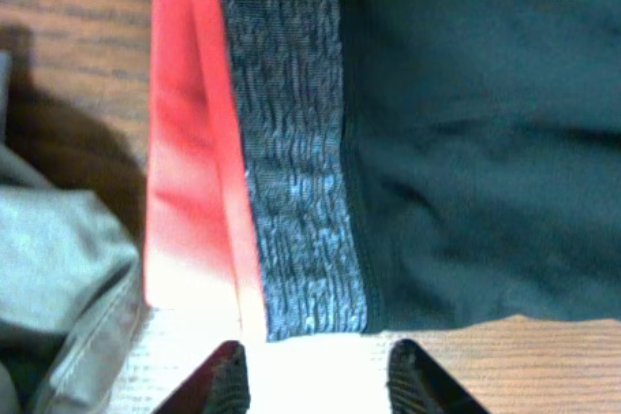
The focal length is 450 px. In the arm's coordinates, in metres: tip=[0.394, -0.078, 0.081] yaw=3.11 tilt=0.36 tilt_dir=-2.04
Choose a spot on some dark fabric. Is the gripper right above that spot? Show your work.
Dark fabric: at (281, 7)
Going straight down, the gripper lands at: (291, 288)
Gap right in the picture ≈ -0.003 m
Gap up in the picture ≈ 0.089 m
Picture right, in the arm's axes = (cos(yaw), sin(yaw)) = (cos(3.11), sin(3.11)) = (-1.000, 0.032)
Picture up, in the arm's axes = (-sin(yaw), cos(yaw)) = (-0.032, -1.000)
Move = gap right · picture right + gap up · picture up = -0.003 · (-1.000, 0.032) + 0.089 · (-0.032, -1.000) = (0.000, -0.089) m
Target = tip + move = (0.394, -0.078) + (0.000, -0.089) = (0.394, -0.167) m
Length of the move = √(0.000² + (-0.089)²) = 0.089 m
Lined up (within 0.02 m)? 0.089 ≥ 0.02, so no
